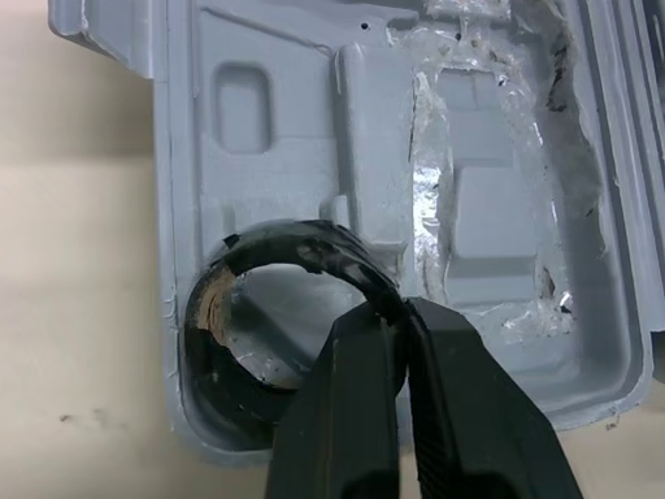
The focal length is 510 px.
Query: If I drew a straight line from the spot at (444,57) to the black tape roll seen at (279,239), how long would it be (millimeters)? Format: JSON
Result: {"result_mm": 82}
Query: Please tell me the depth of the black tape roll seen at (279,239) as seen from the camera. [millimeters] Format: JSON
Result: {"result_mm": 96}
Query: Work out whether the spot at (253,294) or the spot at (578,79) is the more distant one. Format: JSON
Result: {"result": "spot at (578,79)"}
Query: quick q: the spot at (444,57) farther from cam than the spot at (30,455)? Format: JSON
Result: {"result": true}
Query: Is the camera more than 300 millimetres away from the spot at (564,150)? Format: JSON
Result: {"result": false}
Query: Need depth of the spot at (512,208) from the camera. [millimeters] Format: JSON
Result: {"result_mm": 135}
